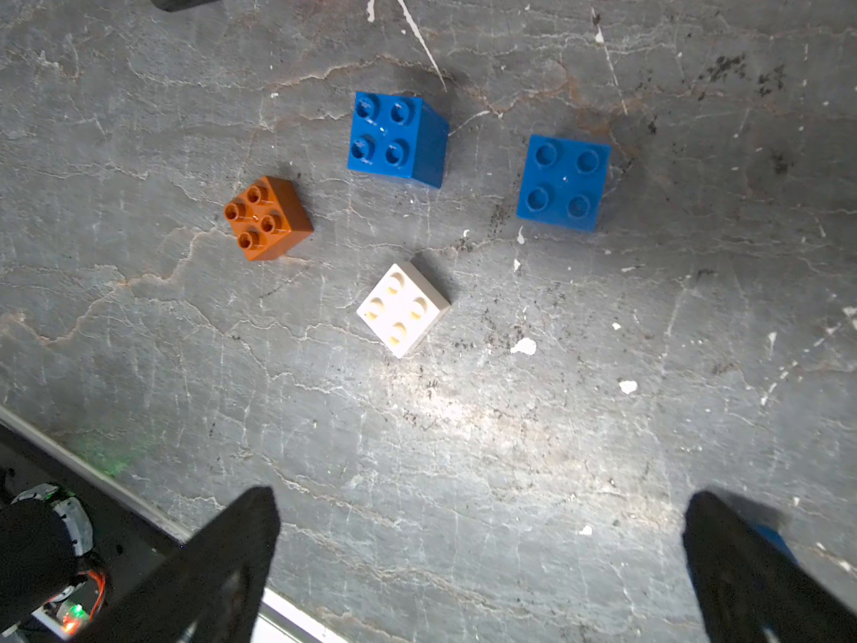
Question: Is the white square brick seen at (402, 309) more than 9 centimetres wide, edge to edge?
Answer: no

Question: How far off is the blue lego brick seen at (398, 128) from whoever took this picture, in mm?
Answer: around 178 millimetres

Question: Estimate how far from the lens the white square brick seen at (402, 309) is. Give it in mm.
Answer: around 202 millimetres

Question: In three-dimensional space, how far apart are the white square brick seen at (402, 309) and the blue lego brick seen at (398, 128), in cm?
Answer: around 7.8 centimetres

